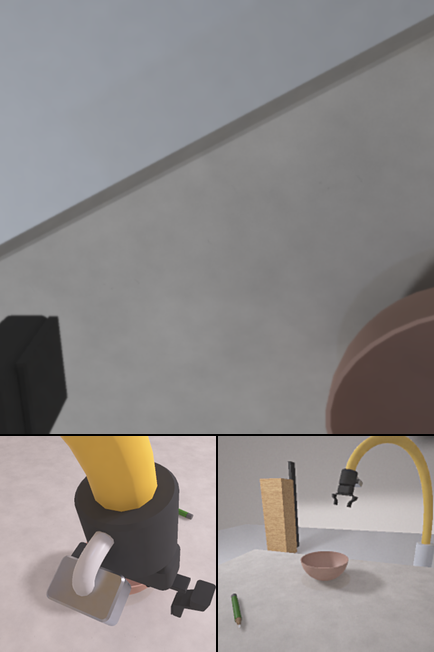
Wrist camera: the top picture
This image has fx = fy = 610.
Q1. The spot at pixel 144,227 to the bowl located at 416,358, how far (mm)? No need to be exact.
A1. Looks like 204 millimetres.

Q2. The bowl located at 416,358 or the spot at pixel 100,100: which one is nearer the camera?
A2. The bowl located at 416,358.

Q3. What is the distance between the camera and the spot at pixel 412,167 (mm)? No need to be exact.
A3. The spot at pixel 412,167 sits about 341 millimetres away.

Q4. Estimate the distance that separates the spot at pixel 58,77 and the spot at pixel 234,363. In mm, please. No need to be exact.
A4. Somewhere around 856 millimetres.

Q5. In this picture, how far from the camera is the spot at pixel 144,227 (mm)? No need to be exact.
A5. 386 millimetres.

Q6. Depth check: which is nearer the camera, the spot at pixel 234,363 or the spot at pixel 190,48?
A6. The spot at pixel 234,363, it seems.

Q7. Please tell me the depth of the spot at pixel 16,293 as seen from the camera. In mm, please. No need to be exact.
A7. Around 428 millimetres.

